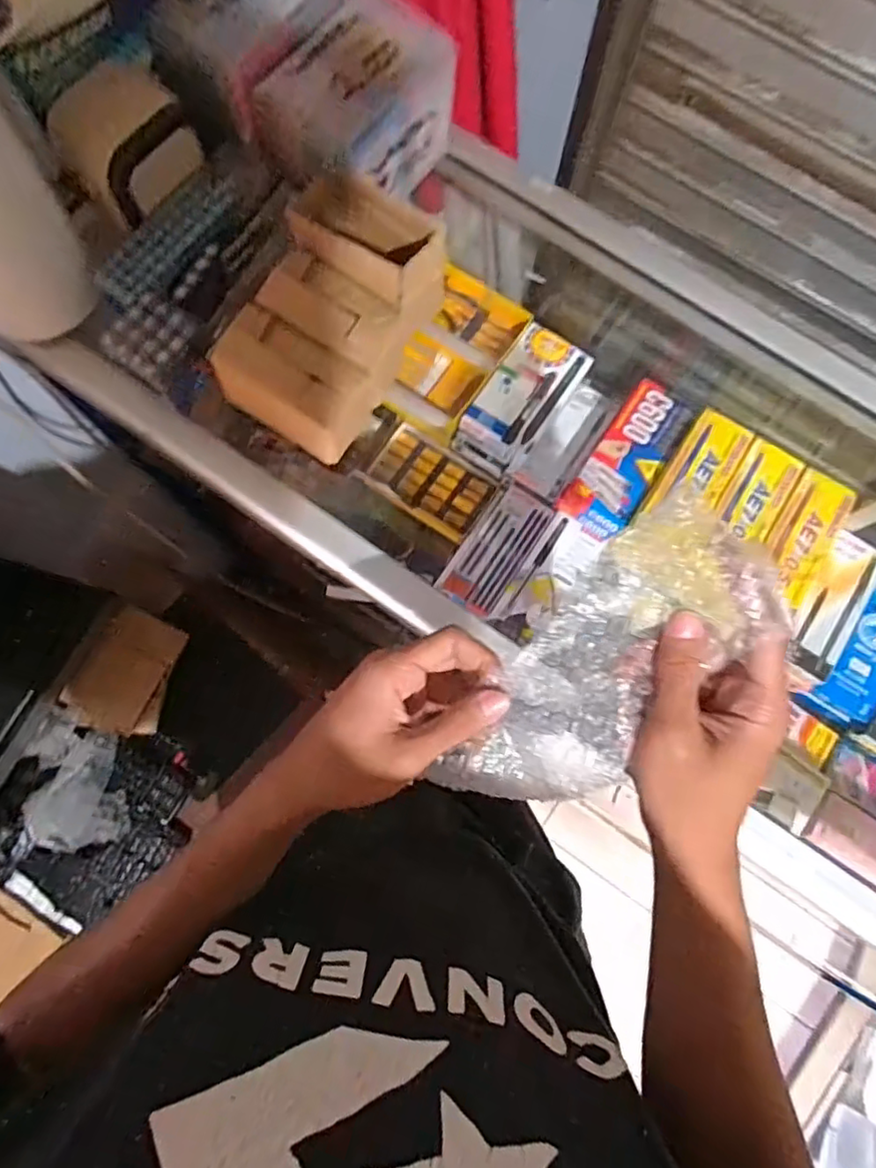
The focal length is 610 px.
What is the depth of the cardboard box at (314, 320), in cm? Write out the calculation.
Edge pixels: (398, 200), (263, 426)
Physical span ~ 19.0 cm
Span in pixels = sqrt((398 - 263)**2 + (426 - 200)**2) = 263 px
Distance from the camera = focal length * physical span / span in pixels = 610 * 19.0 / 263 = 44.1 cm
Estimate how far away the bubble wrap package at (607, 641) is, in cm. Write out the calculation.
Edge pixels: (453, 790), (742, 537)
Physical span ~ 20.6 cm
Span in pixels = sqrt((742 - 453)**2 + (790 - 537)**2) = 384 px
Distance from the camera = focal length * physical span / span in pixels = 610 * 20.6 / 384 = 32.7 cm
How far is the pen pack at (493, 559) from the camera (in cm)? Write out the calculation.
Edge pixels: (540, 500), (466, 608)
Physical span ~ 14.0 cm
Span in pixels = sqrt((540 - 466)**2 + (608 - 500)**2) = 131 px
Distance from the camera = focal length * physical span / span in pixels = 610 * 14.0 / 131 = 65.2 cm
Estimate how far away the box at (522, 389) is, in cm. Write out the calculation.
Edge pixels: (562, 337), (475, 457)
Physical span ~ 16.2 cm
Span in pixels = sqrt((562 - 475)**2 + (457 - 337)**2) = 148 px
Distance from the camera = focal length * physical span / span in pixels = 610 * 16.2 / 148 = 66.8 cm
